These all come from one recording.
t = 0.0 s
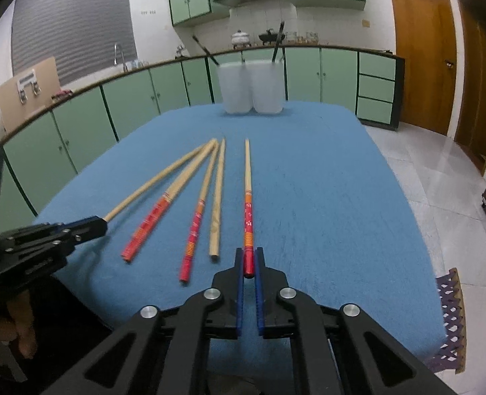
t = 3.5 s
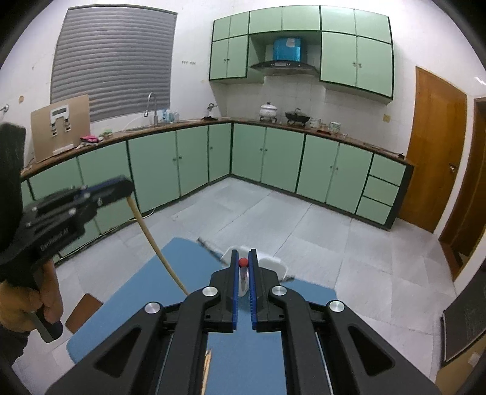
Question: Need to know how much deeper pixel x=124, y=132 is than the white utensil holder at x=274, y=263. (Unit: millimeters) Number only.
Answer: 940

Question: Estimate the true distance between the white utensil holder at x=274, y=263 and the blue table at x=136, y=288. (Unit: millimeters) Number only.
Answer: 399

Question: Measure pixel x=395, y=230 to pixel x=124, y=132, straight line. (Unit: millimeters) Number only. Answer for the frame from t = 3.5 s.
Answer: 3020

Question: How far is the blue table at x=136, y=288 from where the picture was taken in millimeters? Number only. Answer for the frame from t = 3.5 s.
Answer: 444

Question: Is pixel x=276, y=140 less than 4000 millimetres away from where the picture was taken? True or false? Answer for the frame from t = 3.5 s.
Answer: True

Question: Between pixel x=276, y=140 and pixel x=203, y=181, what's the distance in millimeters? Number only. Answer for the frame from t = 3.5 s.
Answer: 964

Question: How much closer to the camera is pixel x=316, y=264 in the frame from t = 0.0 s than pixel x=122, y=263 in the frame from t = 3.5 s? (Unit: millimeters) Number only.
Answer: 950

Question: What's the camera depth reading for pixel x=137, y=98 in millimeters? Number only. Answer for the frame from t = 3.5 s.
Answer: 1533

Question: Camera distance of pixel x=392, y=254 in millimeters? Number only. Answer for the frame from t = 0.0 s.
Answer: 132

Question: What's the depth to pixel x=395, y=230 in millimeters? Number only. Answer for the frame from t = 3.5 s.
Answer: 1619

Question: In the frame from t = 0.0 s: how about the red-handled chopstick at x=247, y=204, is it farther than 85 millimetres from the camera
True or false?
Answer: True

